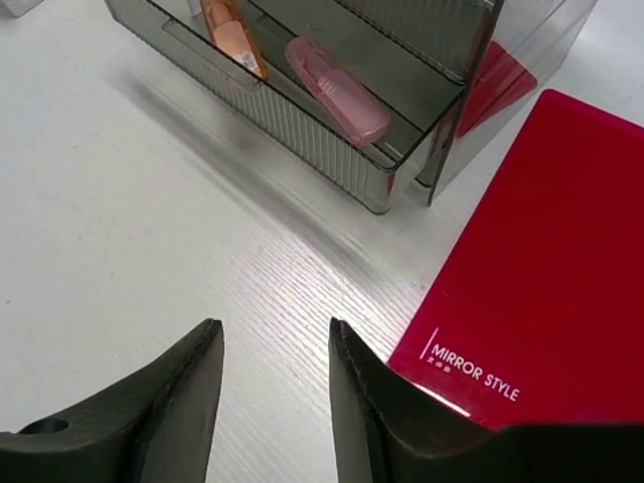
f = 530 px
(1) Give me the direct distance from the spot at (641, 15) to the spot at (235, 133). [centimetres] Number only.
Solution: 32.5
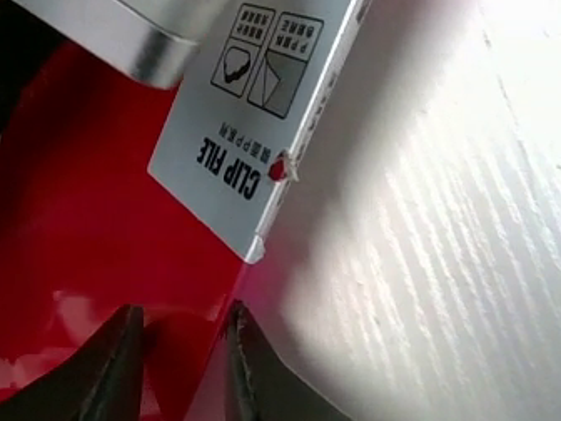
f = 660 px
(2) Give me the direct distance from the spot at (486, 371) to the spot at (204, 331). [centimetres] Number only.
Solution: 6.6
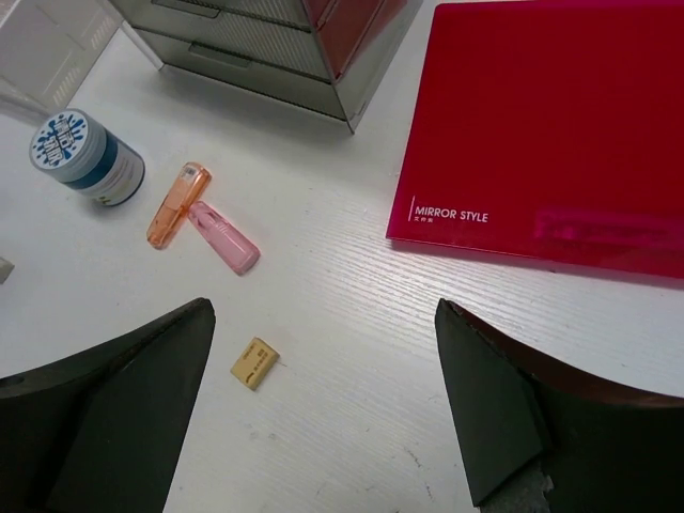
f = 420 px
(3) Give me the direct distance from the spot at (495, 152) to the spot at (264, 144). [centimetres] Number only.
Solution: 20.4
